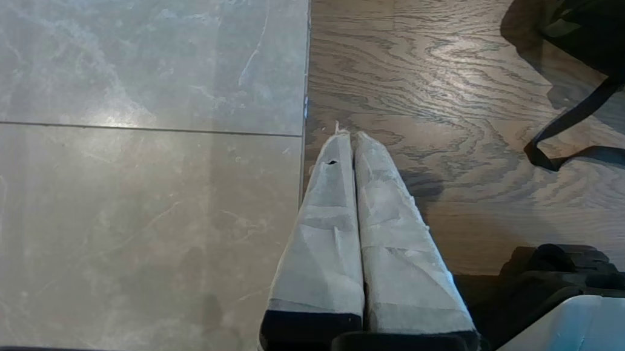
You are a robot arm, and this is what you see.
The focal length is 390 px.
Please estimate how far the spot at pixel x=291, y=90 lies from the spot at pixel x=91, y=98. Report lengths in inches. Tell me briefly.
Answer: Straight-line distance, the spot at pixel x=291, y=90 to the spot at pixel x=91, y=98: 12.5 in.
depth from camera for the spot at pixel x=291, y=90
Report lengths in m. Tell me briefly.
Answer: The estimated depth of the spot at pixel x=291, y=90 from the camera is 0.598 m.
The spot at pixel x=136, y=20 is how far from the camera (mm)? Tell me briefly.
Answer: The spot at pixel x=136, y=20 is at a depth of 604 mm.
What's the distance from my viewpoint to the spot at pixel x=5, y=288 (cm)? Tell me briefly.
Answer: The spot at pixel x=5, y=288 lies at roughly 63.8 cm from the camera.
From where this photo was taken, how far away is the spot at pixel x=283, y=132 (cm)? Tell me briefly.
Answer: Looking through the camera, the spot at pixel x=283, y=132 is about 60.0 cm away.
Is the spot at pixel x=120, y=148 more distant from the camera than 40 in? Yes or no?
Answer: No.
